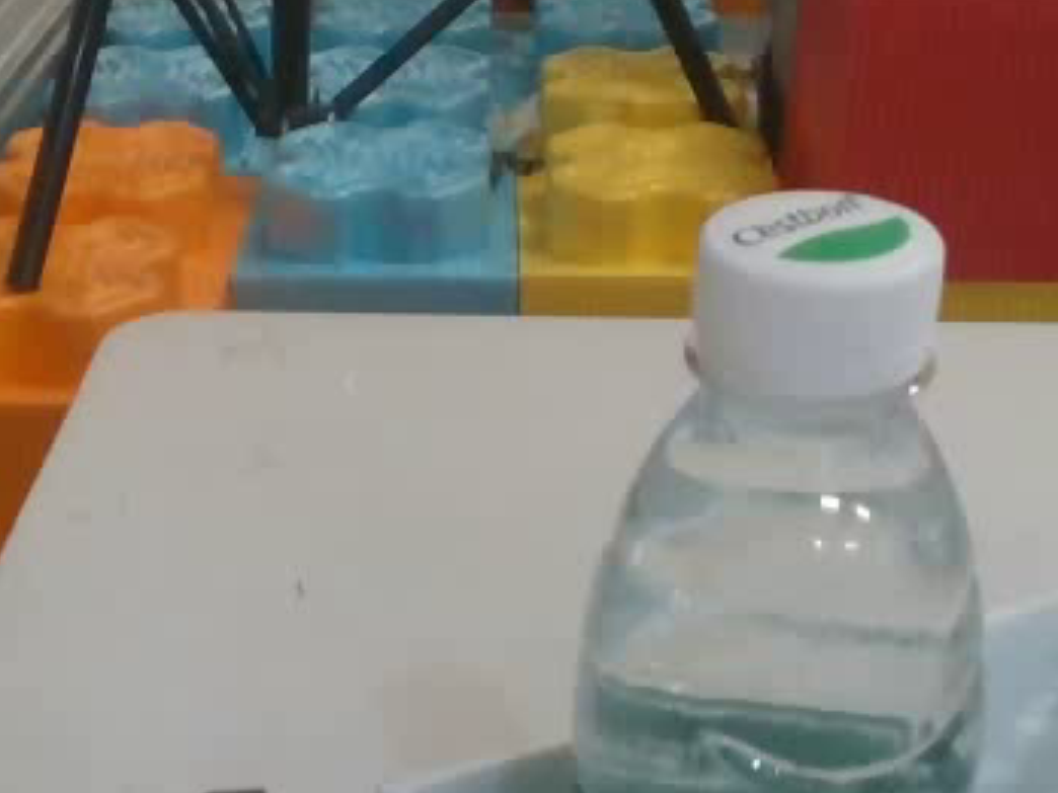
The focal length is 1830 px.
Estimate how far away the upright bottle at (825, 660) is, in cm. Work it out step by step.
Actual span ≈ 5.7 cm
Edge pixels: (581, 643), (982, 671)
Span in the image = √((982 - 581)² + (671 - 643)²) = 402 px
Distance = focal length · actual span / span in the image = 1830 · 5.7 / 402 = 25.9 cm
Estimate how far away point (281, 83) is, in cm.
100.6
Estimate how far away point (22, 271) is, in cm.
82.2
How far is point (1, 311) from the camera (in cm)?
80.8
